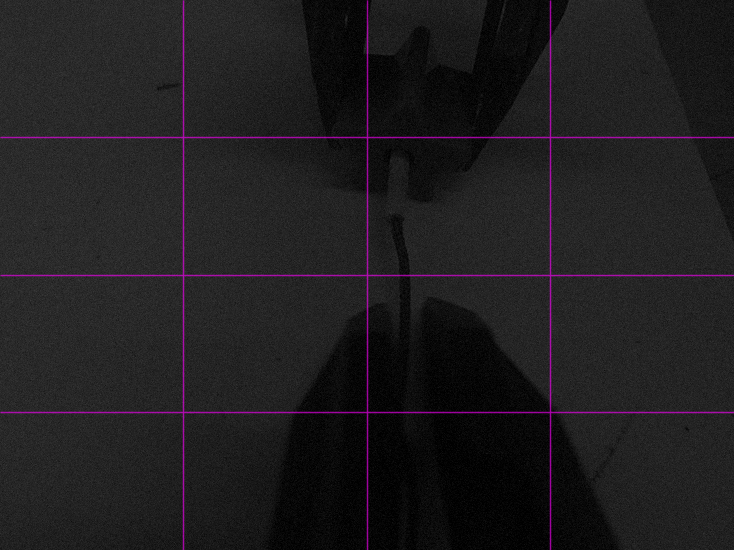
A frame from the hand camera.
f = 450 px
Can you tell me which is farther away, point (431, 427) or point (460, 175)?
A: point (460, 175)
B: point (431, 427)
A
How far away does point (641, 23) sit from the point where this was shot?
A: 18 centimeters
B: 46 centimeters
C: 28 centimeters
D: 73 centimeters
A
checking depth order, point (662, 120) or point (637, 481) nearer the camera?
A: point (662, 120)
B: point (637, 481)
B
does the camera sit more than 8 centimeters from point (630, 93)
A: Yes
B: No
A
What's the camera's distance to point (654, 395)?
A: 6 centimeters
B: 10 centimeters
B
